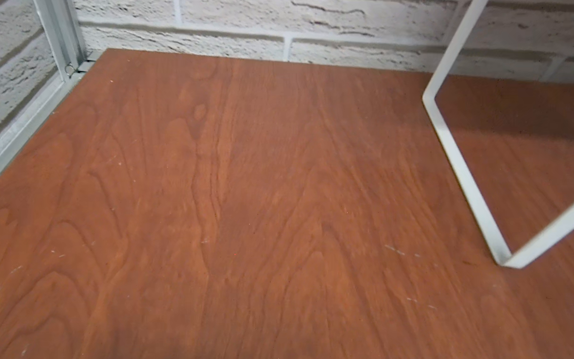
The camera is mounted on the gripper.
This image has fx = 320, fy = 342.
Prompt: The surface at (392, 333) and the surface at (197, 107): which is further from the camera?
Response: the surface at (197, 107)

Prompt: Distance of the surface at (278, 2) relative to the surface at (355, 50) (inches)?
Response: 4.5 in

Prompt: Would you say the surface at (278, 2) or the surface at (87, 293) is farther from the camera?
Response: the surface at (278, 2)

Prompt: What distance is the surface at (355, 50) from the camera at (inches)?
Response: 17.4 in

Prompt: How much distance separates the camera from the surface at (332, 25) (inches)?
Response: 16.6 in

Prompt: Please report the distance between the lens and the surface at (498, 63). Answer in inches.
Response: 17.6 in

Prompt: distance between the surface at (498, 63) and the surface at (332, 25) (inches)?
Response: 7.9 in

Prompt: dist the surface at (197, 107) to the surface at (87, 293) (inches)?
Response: 8.2 in

